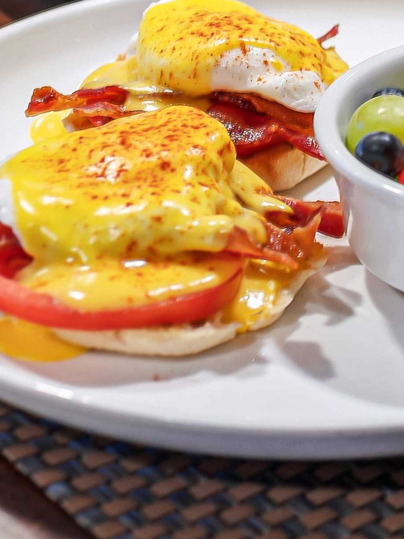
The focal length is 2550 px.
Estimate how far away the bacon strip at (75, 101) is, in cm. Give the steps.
Edge pixels: (30, 101), (125, 102)
Real span ≈ 2.6 cm
Span in the image = √((125 - 30)² + (102 - 101)²) = 95 px
Distance = focal length · real span / span in the image = 2550 · 2.6 / 95 = 69.8 cm
